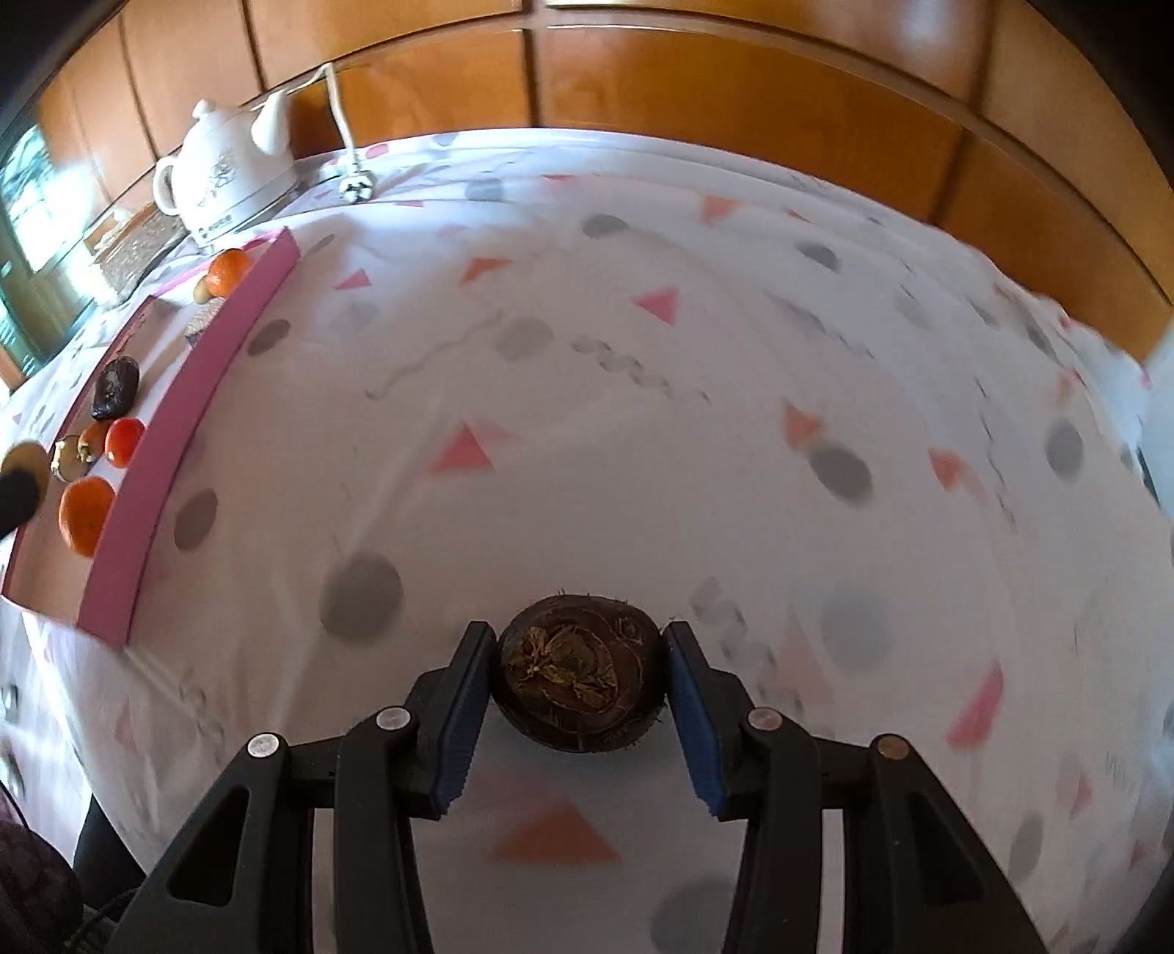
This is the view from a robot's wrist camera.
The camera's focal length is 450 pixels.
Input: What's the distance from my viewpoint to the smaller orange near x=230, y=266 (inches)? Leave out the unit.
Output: 8.6
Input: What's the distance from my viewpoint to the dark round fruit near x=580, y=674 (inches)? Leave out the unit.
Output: 3.9
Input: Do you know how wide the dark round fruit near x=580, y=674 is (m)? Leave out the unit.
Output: 0.041
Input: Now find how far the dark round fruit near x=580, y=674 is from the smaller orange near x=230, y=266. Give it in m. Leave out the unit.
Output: 0.352
